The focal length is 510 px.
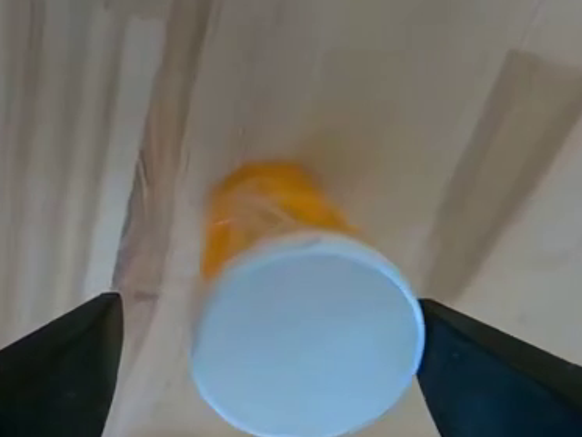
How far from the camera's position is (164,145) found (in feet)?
0.471

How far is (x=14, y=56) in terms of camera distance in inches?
5.00

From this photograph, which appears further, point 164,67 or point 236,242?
point 164,67

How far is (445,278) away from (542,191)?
0.041 m

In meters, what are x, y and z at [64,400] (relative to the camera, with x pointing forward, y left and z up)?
(0.072, 0.034, -0.028)

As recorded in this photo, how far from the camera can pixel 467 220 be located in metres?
0.171

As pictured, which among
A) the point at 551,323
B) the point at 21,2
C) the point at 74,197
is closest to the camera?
the point at 21,2

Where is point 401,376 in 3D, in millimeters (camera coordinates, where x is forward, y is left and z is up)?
(103, -22, -32)

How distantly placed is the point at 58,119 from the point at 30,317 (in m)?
0.067

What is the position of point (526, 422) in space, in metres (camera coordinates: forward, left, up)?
(0.074, -0.033, -0.029)

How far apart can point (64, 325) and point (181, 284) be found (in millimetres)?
78

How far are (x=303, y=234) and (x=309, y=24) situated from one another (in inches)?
2.85

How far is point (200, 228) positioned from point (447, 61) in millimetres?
86

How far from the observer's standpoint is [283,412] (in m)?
0.101

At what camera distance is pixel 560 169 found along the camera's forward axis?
17.0 centimetres

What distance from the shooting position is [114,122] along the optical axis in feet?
0.454

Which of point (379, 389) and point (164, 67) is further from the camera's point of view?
point (164, 67)

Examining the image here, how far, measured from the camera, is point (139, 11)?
0.424 feet

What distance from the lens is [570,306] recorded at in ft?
0.632

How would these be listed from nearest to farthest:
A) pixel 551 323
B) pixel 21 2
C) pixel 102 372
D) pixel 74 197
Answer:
pixel 102 372 → pixel 21 2 → pixel 74 197 → pixel 551 323

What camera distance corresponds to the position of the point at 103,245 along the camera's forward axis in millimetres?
151

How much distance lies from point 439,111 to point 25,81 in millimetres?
117

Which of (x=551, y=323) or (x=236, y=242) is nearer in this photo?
(x=236, y=242)
